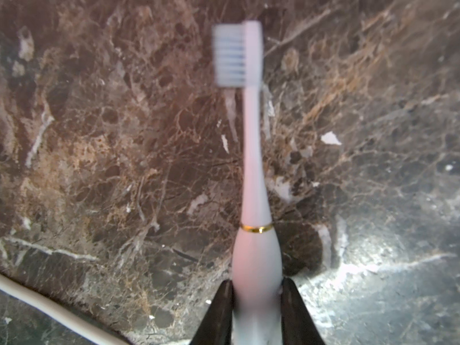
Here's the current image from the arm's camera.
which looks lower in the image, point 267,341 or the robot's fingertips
Point 267,341 is lower in the image.

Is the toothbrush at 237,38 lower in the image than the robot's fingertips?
No.

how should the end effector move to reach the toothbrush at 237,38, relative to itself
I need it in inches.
Should be 0.3 inches left, 4.0 inches up and 1.5 inches forward.

